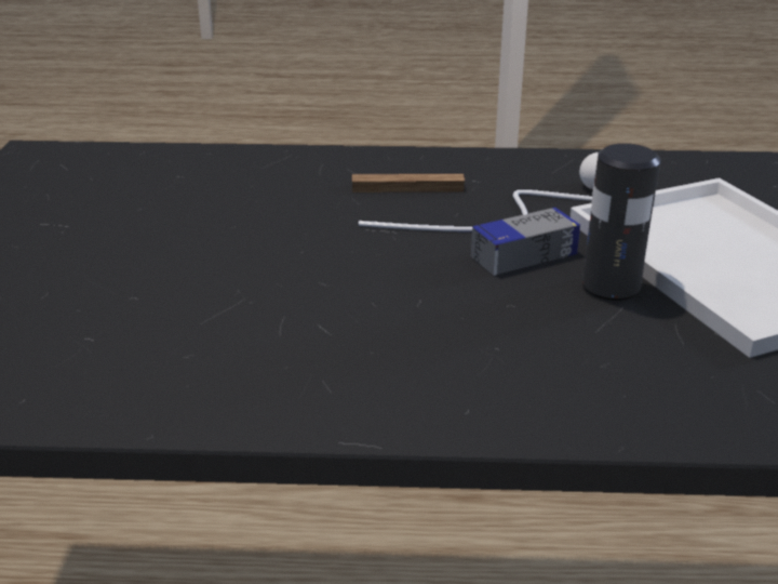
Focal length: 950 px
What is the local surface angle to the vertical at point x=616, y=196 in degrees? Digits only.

0

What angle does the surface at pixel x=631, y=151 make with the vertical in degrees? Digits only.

90

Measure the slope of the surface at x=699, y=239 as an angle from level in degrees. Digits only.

0

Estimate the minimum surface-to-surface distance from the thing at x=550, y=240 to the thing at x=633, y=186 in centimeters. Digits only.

4.1

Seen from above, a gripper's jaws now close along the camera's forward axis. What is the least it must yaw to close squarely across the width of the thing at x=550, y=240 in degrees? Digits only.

26

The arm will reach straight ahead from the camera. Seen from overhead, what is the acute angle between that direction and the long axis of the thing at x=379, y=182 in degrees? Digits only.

89

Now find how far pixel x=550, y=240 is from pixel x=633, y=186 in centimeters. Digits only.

13.0

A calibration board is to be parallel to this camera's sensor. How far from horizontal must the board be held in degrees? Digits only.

60

